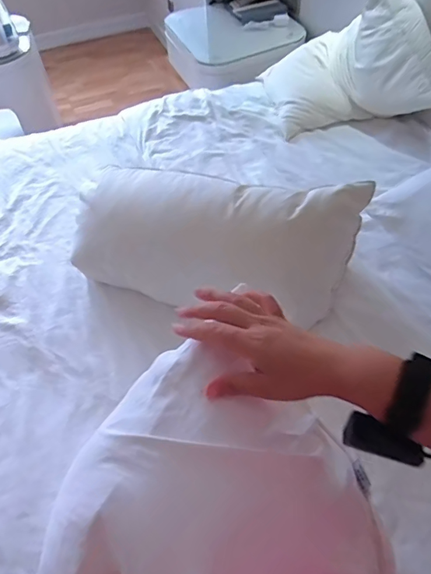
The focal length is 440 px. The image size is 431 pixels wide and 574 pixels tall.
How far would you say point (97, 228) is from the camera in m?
1.023

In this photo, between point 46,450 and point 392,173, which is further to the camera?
point 392,173

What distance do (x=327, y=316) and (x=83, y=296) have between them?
2.040 ft

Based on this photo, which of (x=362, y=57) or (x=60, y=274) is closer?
(x=60, y=274)

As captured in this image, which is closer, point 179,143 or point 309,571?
point 309,571

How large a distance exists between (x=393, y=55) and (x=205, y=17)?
1.227m

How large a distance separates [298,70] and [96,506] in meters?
1.713

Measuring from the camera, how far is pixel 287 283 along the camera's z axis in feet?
3.323

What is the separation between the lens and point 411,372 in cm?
39.3

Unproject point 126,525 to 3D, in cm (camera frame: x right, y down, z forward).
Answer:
(-7.4, 19.9, 37.5)

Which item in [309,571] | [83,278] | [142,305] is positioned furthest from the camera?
[83,278]

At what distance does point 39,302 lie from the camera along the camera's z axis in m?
1.138

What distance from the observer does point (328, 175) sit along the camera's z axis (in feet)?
4.795

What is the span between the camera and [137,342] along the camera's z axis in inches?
39.83

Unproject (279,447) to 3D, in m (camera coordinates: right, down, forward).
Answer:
(0.058, 0.148, 0.413)

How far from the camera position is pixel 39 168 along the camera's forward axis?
147.3cm

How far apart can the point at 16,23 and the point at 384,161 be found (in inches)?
75.88

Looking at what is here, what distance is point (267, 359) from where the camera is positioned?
414 millimetres

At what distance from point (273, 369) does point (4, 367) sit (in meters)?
0.828

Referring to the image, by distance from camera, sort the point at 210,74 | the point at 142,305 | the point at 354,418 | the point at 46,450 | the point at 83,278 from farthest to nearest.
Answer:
1. the point at 210,74
2. the point at 83,278
3. the point at 142,305
4. the point at 46,450
5. the point at 354,418

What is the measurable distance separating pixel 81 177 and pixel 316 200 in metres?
0.798

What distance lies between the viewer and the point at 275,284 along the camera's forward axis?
1000 millimetres

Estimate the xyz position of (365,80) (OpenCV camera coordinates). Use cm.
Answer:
(51.4, -70.5, 148.5)
